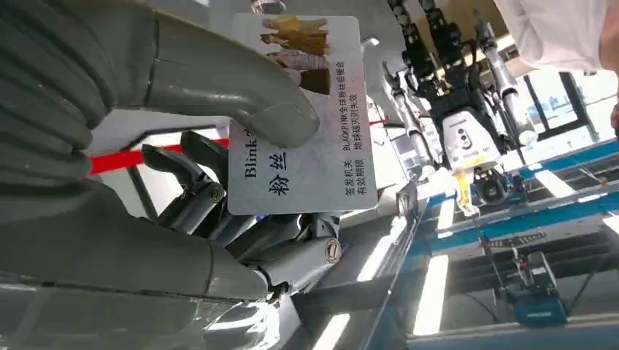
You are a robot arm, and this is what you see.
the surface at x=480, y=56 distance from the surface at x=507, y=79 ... 0.28 metres.
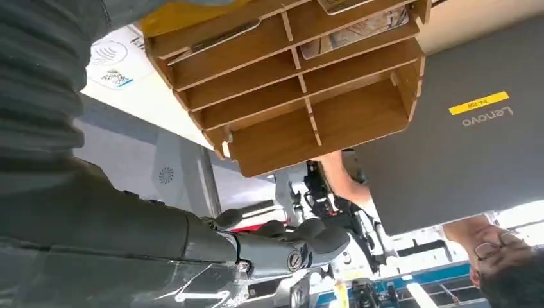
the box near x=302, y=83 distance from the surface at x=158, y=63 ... 0.12 metres.
